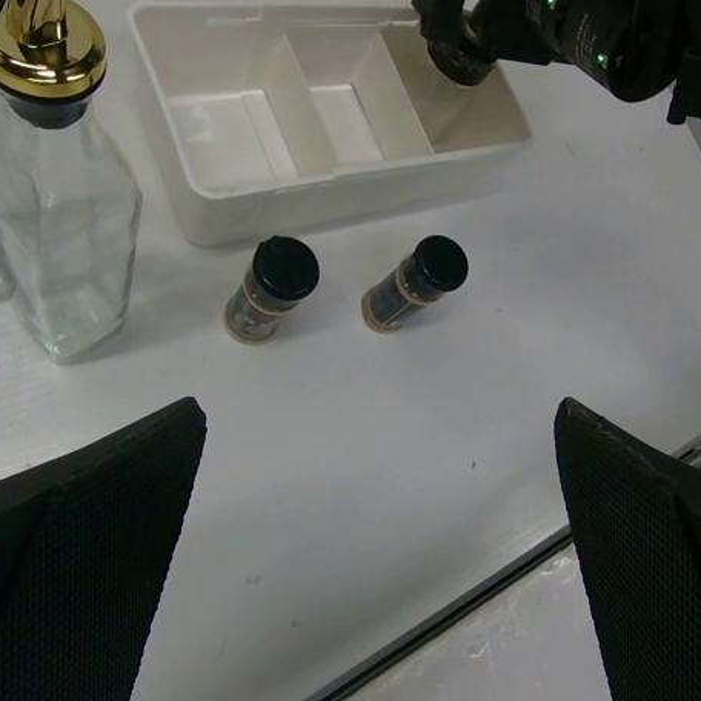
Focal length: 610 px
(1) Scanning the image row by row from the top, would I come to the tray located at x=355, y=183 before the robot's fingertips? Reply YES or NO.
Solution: YES.
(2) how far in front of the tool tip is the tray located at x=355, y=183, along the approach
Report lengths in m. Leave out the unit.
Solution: 0.280
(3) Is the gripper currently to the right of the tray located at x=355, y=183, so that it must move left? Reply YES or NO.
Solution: YES.
